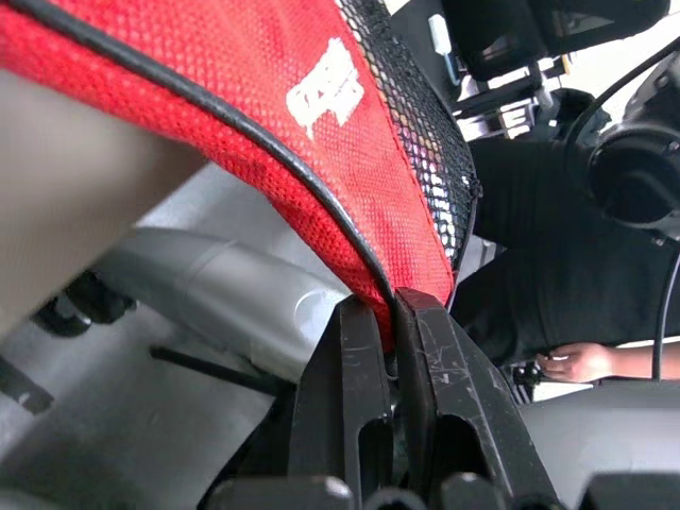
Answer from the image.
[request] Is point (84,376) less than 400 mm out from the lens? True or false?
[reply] False.
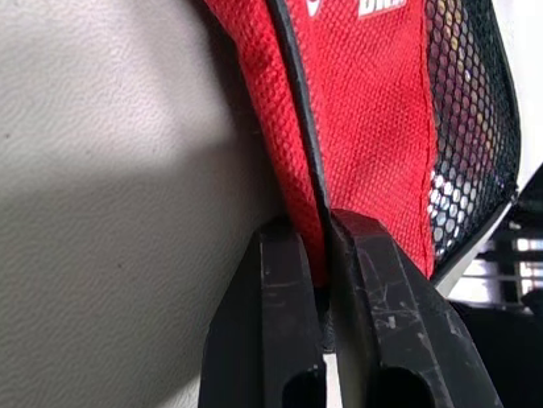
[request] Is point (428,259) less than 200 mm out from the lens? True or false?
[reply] True.
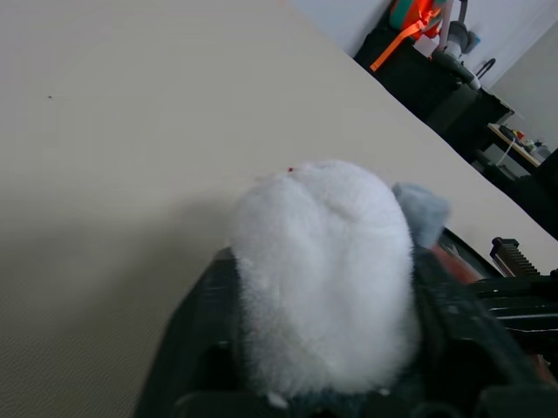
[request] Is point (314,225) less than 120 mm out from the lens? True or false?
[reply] True.
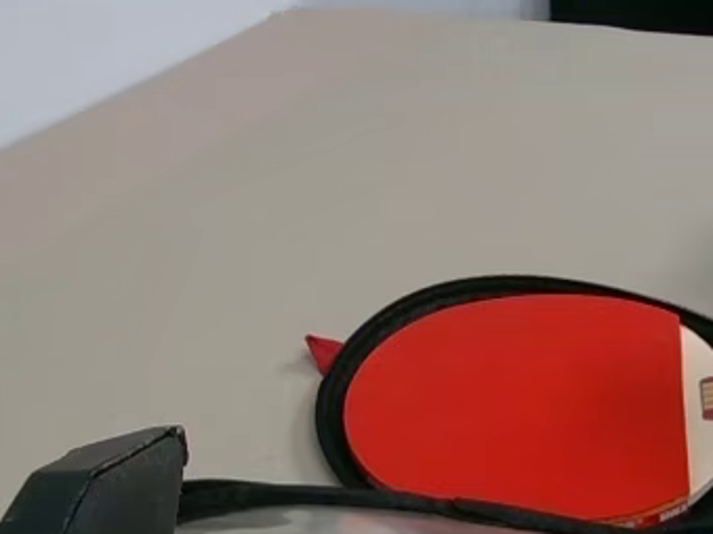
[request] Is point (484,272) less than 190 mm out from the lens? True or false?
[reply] False.
